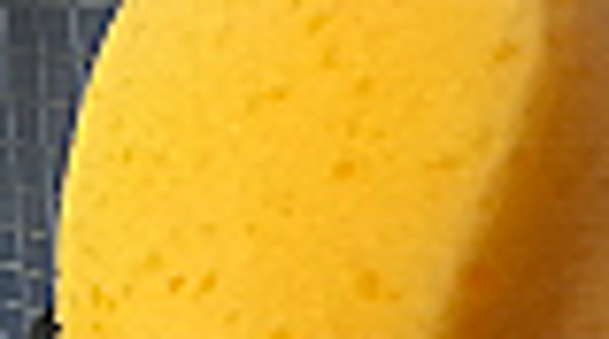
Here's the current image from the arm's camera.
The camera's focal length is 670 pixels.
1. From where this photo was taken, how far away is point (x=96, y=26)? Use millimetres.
Roughly 655 mm from the viewpoint.
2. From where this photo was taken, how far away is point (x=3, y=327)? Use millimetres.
Roughly 821 mm from the viewpoint.
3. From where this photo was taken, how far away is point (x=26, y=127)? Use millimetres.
Roughly 728 mm from the viewpoint.
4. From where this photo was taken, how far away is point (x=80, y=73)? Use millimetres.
Roughly 676 mm from the viewpoint.
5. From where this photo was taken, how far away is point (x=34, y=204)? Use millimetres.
Roughly 748 mm from the viewpoint.
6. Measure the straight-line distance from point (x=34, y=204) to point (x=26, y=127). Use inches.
3.6 in or so.
